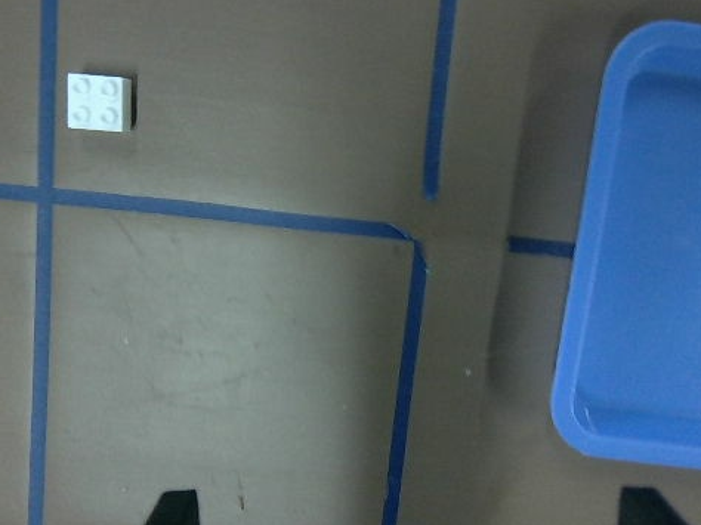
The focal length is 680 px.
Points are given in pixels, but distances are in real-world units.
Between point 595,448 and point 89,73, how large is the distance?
39.4 cm

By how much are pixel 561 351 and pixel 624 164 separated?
4.90 inches

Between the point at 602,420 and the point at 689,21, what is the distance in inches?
10.27

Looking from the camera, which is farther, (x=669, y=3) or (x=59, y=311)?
(x=59, y=311)

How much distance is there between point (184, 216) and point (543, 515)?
32.1 cm

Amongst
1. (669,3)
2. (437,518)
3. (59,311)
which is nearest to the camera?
(669,3)

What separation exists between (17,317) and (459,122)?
0.314 meters

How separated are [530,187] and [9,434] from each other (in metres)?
0.384

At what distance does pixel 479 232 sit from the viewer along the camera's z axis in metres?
0.443

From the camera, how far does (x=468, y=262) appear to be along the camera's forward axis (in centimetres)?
44.7

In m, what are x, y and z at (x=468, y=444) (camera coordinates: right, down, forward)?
(0.081, 0.125, 0.471)

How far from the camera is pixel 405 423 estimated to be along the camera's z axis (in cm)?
46.8

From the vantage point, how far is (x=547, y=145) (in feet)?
1.419

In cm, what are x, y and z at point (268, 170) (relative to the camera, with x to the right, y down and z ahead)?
(-5.2, -5.8, 43.5)

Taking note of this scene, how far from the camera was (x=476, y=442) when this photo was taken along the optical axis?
47.1 centimetres

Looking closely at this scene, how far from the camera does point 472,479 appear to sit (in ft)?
1.562

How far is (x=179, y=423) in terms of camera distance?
18.39 inches

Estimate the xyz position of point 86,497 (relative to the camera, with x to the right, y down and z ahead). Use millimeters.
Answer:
(-181, 162, 477)

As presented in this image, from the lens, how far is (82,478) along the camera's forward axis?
0.474 metres

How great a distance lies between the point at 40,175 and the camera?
0.434 meters

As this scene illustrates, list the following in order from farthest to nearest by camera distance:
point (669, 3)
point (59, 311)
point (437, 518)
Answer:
point (437, 518)
point (59, 311)
point (669, 3)

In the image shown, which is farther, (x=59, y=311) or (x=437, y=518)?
(x=437, y=518)
